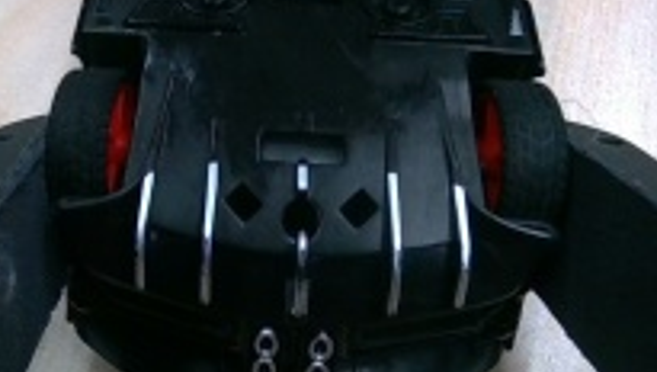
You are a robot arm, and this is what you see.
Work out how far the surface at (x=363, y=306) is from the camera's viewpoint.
7.7 centimetres
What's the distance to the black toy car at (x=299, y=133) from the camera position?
7.9 centimetres
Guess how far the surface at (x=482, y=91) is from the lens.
8.9 centimetres
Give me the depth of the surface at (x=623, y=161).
8.3 centimetres
